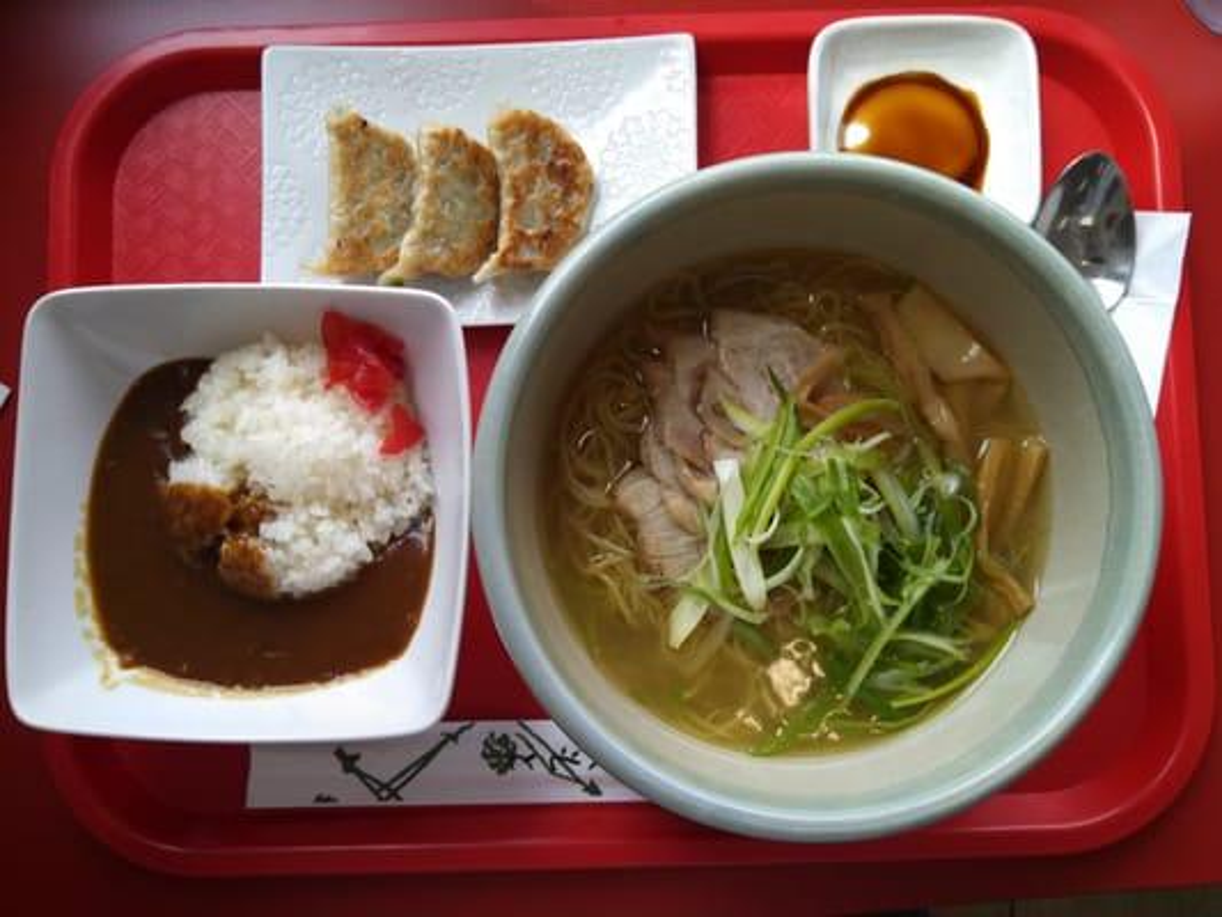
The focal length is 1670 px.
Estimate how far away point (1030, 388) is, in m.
0.521
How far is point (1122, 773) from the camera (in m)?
0.586
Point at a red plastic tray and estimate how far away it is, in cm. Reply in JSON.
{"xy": [750, 102], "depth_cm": 61.8}
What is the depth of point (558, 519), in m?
0.543
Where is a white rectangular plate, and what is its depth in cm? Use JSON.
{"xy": [464, 95], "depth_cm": 61.4}
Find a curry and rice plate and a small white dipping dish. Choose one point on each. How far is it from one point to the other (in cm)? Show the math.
Curry and rice plate: at (262, 514), depth ≈ 57.6 cm
Small white dipping dish: at (954, 63), depth ≈ 61.5 cm
Difference in the image plane ≈ 29.7 cm
Depth difference = 61.5 − 57.6 = 3.9 cm
Distance = √(difference in the image plane² + depth difference²) = √(29.7² + 3.9²) = 30.0 cm
